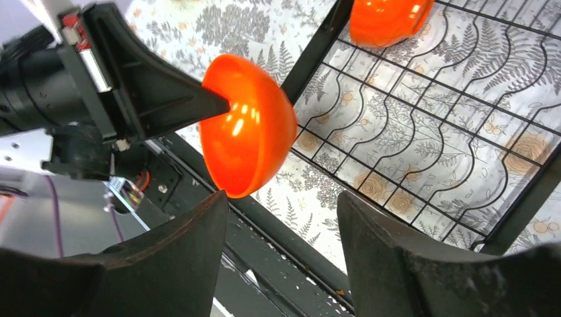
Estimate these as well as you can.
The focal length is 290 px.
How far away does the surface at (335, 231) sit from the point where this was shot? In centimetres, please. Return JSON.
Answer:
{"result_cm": 37.7}
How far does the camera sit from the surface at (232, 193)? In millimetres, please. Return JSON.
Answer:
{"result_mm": 232}
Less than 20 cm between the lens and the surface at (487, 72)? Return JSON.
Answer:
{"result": false}
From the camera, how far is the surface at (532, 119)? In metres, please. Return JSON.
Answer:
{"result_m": 0.292}
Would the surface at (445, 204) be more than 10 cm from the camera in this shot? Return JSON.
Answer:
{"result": true}
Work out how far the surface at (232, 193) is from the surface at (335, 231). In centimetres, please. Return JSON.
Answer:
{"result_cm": 19.3}
